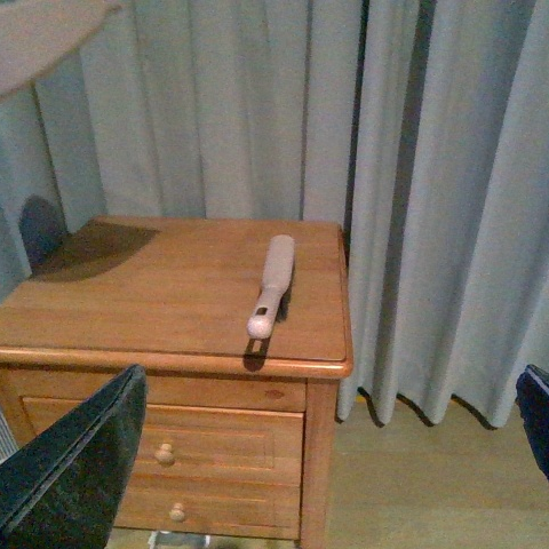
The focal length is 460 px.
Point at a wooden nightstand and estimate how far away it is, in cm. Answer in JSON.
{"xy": [152, 292], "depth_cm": 63.7}
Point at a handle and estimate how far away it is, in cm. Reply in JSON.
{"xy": [280, 254], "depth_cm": 59.9}
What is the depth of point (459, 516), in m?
0.88
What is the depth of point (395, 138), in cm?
77.5
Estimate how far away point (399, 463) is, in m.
1.00
